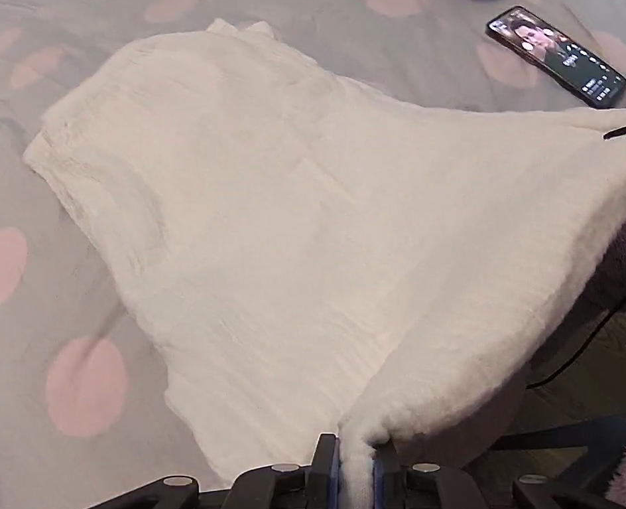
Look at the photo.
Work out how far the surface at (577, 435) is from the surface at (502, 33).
42.5 centimetres

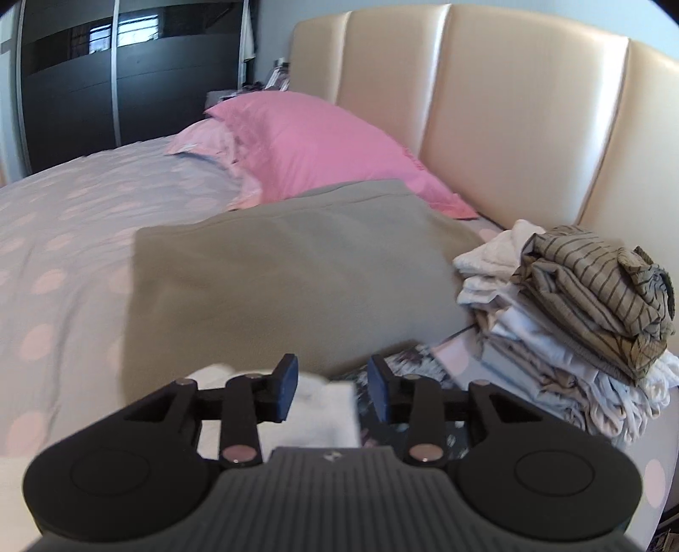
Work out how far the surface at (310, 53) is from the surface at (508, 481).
151.7 centimetres

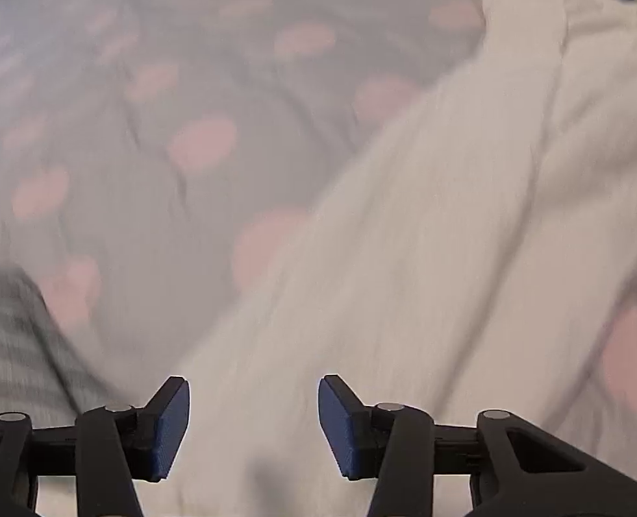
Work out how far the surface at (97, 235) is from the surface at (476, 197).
31.3 centimetres

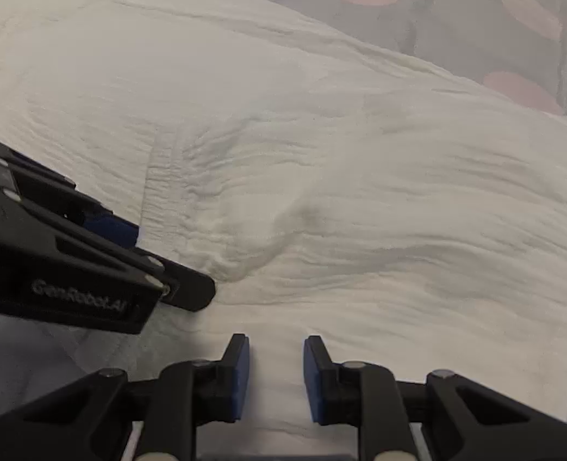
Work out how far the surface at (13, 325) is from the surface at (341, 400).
21.9 centimetres

